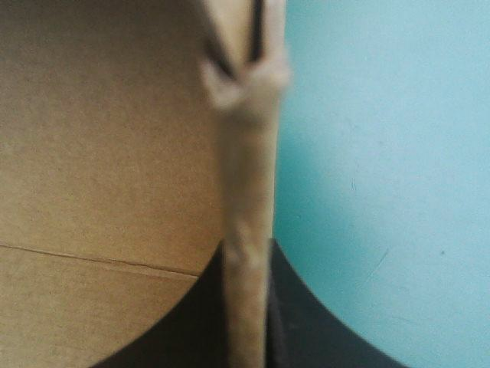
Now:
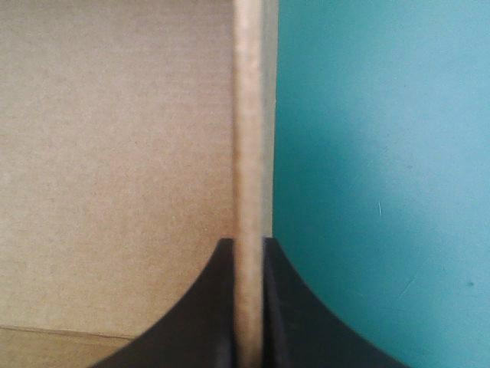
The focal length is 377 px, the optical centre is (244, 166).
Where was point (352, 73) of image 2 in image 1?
[326, 54]
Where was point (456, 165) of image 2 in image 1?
[428, 143]
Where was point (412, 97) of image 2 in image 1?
[385, 78]
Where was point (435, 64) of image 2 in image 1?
[406, 45]
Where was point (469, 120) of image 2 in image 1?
[439, 100]
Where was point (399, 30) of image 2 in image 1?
[371, 12]
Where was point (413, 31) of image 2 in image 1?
[384, 13]
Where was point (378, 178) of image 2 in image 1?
[355, 158]
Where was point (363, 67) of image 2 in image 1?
[337, 47]
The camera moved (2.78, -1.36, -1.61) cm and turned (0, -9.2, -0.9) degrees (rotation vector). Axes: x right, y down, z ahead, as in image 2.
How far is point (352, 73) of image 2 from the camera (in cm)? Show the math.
Match in image 1: (326, 54)
Lens distortion: small
Without the rotation = (326, 54) rotated by (0, 9.2, 0.9) degrees = (394, 50)
Disparity in x = 394 - 352 = 42 px
Pixels from centre = 394 - 244 = 150 px
Depth = (focal length * move right - pixels from centre * move ahead) / disparity = (377 * 2.78 - 150 * (-1.61)) / 42 = (1048.06 - (-241.5)) / 42 = 1289.56 / 42 = 30.7 cm
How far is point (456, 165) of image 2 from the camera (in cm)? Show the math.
Match in image 1: (428, 143)
Lens distortion: small
Without the rotation = (428, 143) rotated by (0, 9.2, 0.9) degrees = (510, 144)
Disparity in x = 510 - 456 = 54 px
Pixels from centre = 510 - 244 = 266 px
Depth = (focal length * move right - pixels from centre * move ahead) / disparity = (377 * 2.78 - 266 * (-1.61)) / 54 = (1048.06 - (-428.26)) / 54 = 1476.32 / 54 = 27.3 cm
